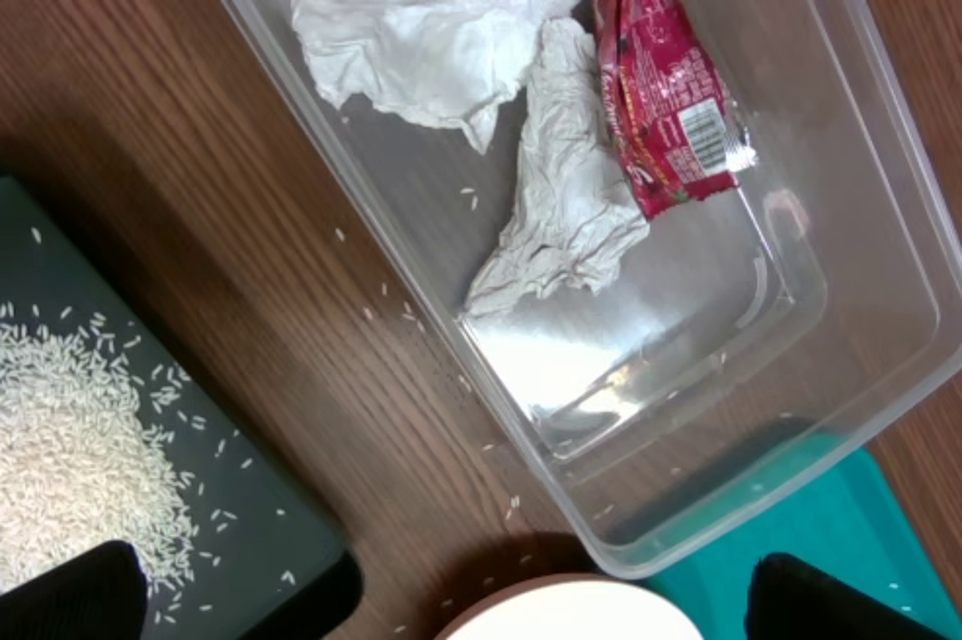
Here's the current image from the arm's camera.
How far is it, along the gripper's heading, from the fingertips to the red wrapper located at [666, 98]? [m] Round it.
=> 0.23 m
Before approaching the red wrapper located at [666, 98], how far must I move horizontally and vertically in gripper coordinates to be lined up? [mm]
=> right by 98 mm / up by 50 mm
